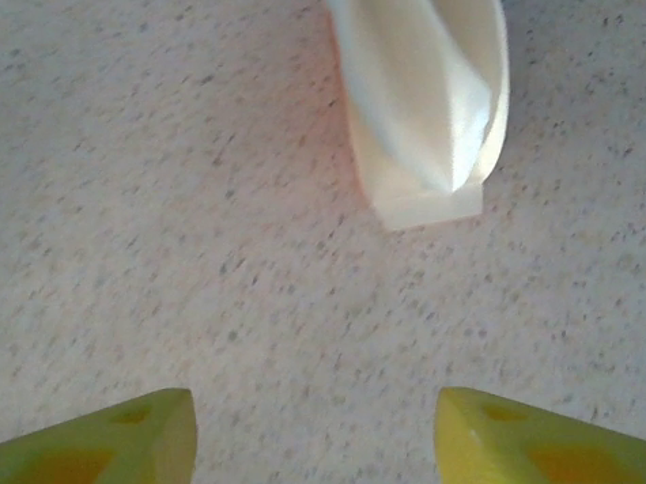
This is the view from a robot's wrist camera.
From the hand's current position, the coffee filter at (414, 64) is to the right.
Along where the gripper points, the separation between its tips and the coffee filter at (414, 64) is 11.2 centimeters.
